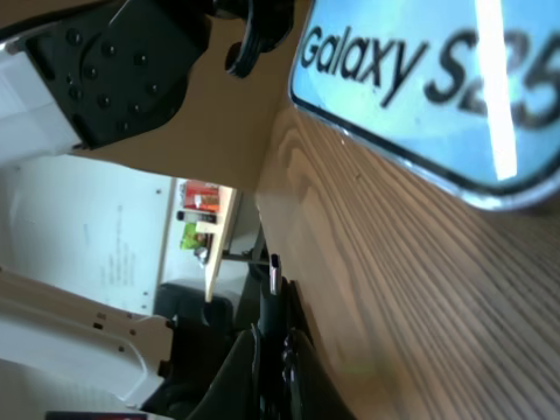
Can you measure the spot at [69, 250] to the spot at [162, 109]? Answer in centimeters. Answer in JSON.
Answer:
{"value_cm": 273.9}
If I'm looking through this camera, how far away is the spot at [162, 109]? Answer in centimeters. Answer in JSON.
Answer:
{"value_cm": 18.0}
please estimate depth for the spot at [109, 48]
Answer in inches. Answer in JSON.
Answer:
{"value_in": 6.4}
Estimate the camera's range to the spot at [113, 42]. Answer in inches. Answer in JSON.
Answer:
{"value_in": 6.3}
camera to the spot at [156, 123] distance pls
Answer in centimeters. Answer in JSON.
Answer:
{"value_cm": 18.3}
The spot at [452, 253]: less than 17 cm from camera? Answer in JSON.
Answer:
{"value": false}
